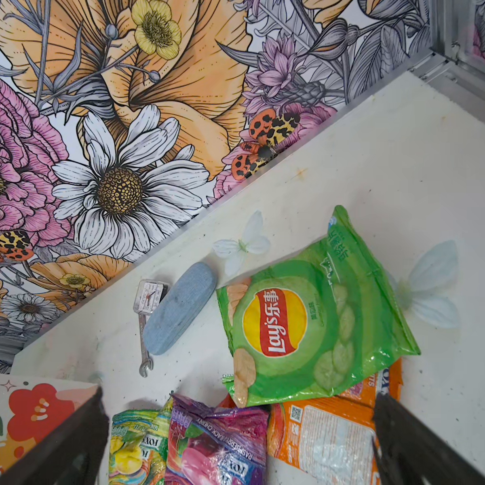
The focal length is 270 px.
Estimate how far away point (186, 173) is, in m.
0.511
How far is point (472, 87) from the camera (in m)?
0.355
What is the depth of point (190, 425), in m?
0.297
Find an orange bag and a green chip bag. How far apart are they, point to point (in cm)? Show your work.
Orange bag: pixel (321, 435), depth ≈ 24.8 cm
Green chip bag: pixel (313, 315), depth ≈ 30.4 cm
Offset in the image plane ≈ 9.1 cm
Depth offset = 30.4 - 24.8 = 5.6 cm
Total distance = sqrt(offset in the image plane^2 + depth offset^2) = sqrt(9.1^2 + 5.6^2) = 10.7 cm
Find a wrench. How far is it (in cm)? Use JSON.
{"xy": [146, 364], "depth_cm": 45.4}
